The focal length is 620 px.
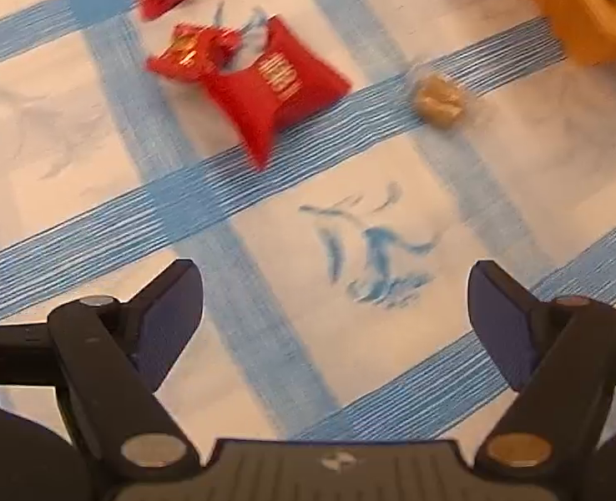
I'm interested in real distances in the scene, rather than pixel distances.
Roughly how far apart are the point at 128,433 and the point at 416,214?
0.206 metres

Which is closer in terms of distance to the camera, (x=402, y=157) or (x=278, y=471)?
(x=278, y=471)

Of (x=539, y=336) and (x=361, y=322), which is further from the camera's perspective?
(x=361, y=322)

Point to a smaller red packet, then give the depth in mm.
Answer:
(190, 49), 253 mm

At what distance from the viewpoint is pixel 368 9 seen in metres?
0.296

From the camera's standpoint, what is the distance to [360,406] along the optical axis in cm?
23.3

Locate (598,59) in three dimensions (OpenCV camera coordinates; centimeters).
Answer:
(15.1, -9.4, 28.6)

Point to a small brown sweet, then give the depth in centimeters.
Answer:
(434,97), 27.1 centimeters

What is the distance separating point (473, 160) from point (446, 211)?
3.0 centimetres

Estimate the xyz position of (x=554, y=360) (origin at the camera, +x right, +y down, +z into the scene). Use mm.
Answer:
(34, 17, 82)

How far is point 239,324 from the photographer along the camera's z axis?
0.239 m

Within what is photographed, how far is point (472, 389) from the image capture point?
23.8 cm

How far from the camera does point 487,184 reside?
0.269m

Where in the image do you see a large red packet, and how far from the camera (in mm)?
(274,88), 243 mm

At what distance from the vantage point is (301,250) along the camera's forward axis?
0.251 m

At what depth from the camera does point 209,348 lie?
235 mm

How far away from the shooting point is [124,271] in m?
0.241

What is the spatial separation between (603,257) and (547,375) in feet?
0.690

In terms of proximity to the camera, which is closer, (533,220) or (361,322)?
(361,322)

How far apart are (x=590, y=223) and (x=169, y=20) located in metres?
0.223
